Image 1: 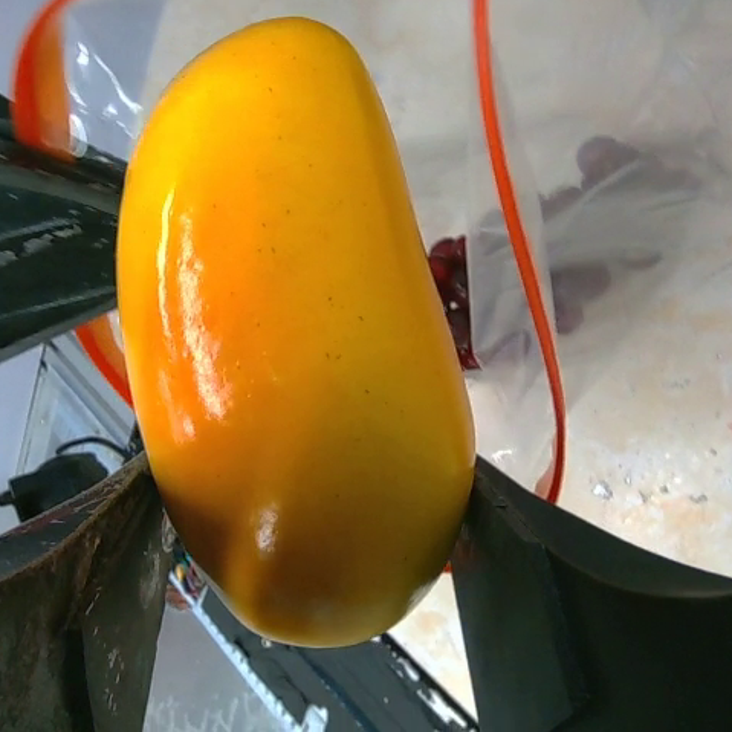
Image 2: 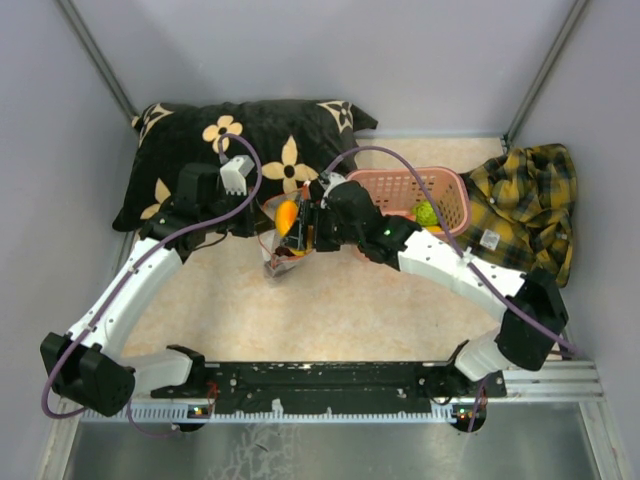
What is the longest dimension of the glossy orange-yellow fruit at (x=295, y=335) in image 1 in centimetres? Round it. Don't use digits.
Eleven centimetres.

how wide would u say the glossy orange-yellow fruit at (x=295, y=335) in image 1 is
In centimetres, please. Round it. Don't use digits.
Six centimetres.

